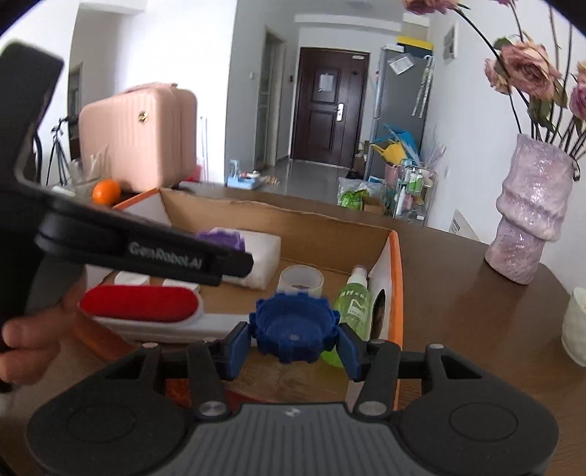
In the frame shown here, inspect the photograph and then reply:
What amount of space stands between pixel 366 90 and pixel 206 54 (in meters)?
2.66

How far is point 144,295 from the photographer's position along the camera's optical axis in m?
0.21

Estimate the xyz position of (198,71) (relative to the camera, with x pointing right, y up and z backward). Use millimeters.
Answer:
(-977, 1976, -2147)

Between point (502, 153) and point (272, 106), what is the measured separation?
11.464 feet

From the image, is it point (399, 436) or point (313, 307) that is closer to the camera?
point (399, 436)

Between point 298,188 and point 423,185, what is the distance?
6.203 ft

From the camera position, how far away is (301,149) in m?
4.44

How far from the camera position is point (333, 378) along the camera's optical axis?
198mm

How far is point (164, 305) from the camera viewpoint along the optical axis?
0.20 meters

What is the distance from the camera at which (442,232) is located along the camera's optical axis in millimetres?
489

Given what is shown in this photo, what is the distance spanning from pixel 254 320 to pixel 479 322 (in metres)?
0.28

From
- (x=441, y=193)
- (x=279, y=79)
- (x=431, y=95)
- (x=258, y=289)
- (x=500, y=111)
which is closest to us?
(x=258, y=289)

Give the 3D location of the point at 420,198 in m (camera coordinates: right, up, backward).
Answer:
(0.882, 0.461, -1.721)

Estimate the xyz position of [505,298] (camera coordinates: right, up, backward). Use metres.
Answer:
(0.311, -0.049, -0.310)

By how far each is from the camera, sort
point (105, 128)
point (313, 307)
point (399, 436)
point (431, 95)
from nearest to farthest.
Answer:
point (399, 436)
point (313, 307)
point (105, 128)
point (431, 95)

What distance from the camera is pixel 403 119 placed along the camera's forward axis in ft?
7.74

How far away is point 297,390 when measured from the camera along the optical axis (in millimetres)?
187

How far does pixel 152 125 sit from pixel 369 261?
45.7 cm

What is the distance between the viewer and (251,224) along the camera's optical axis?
32.4cm

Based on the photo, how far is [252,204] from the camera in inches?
12.37

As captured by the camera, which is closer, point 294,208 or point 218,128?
point 294,208

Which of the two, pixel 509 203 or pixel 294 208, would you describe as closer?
pixel 509 203

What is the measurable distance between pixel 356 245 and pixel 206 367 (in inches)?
9.74
